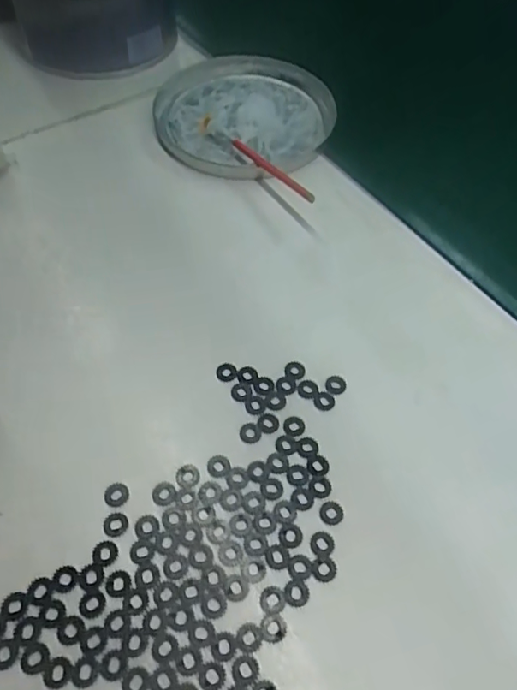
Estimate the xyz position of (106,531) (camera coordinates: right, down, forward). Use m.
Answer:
(-0.066, 0.080, 0.229)

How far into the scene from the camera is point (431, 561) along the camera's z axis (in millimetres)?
231

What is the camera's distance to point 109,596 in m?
0.217

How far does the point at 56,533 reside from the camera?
230 millimetres

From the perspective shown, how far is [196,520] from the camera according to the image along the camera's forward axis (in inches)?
9.25

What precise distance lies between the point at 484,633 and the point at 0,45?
0.499 meters

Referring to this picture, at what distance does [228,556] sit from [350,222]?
22.3cm

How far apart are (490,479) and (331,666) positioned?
4.38 inches

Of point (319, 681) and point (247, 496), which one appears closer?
point (319, 681)

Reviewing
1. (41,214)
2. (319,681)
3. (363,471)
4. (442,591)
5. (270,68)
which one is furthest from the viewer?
(270,68)

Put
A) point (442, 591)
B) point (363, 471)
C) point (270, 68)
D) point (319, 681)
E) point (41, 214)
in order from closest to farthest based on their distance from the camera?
1. point (319, 681)
2. point (442, 591)
3. point (363, 471)
4. point (41, 214)
5. point (270, 68)

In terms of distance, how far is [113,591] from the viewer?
0.713ft

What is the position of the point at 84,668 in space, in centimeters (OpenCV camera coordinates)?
(-6.6, 12.3, 20.3)

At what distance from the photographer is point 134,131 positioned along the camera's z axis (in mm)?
374

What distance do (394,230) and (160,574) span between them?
24.6 centimetres

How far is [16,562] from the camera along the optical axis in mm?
221

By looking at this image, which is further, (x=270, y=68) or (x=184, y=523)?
(x=270, y=68)

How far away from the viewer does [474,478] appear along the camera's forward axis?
0.825 ft

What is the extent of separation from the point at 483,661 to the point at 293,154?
0.318 m

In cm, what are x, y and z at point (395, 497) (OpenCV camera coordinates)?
(6.3, 7.0, 24.3)

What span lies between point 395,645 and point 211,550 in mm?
83

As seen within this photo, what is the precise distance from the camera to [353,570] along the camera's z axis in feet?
0.744

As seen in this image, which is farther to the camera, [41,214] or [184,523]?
[41,214]
